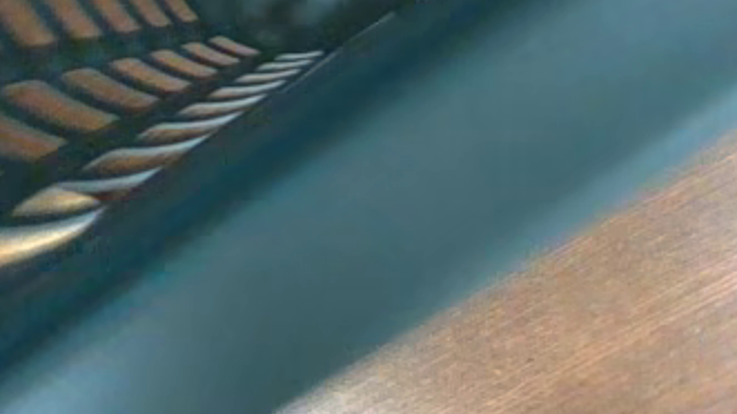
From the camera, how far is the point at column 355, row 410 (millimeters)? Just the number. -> 359
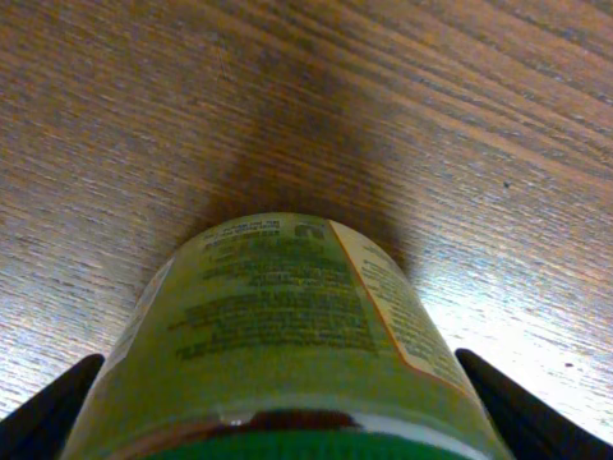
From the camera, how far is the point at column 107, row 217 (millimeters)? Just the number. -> 95
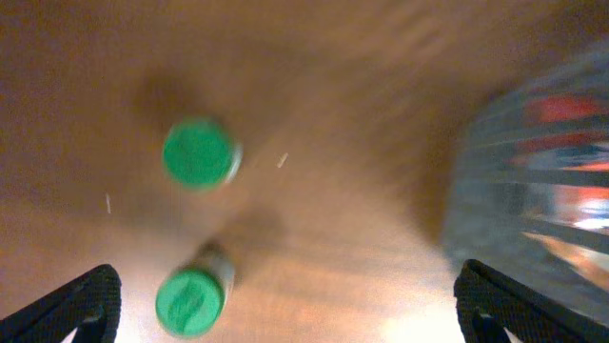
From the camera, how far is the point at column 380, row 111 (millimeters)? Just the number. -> 404
